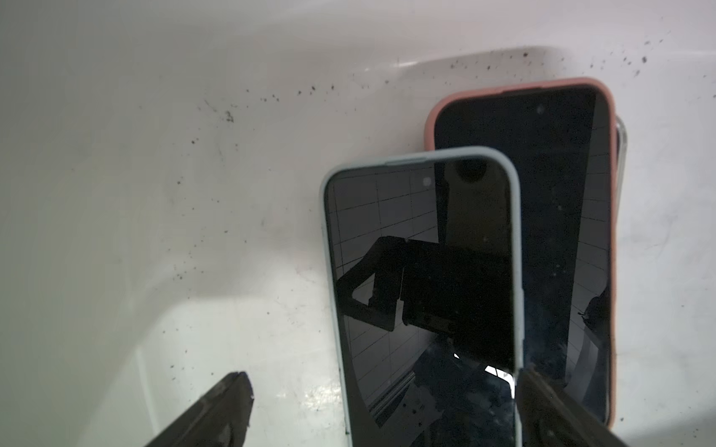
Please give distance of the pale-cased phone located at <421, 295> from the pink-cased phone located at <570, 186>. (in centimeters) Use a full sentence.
The pale-cased phone located at <421, 295> and the pink-cased phone located at <570, 186> are 7.1 cm apart.
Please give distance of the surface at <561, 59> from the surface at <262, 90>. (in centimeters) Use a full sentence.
The surface at <561, 59> and the surface at <262, 90> are 12.9 cm apart.
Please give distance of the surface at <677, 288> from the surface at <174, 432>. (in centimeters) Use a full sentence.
The surface at <677, 288> and the surface at <174, 432> are 22.6 cm apart.
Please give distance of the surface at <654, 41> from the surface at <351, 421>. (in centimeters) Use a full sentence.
The surface at <654, 41> and the surface at <351, 421> are 20.8 cm apart.
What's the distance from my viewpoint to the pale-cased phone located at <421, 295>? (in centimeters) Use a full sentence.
From the viewpoint of this photo, the pale-cased phone located at <421, 295> is 11.0 cm away.
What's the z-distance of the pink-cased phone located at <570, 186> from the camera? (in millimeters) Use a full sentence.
The camera is separated from the pink-cased phone located at <570, 186> by 107 mm.
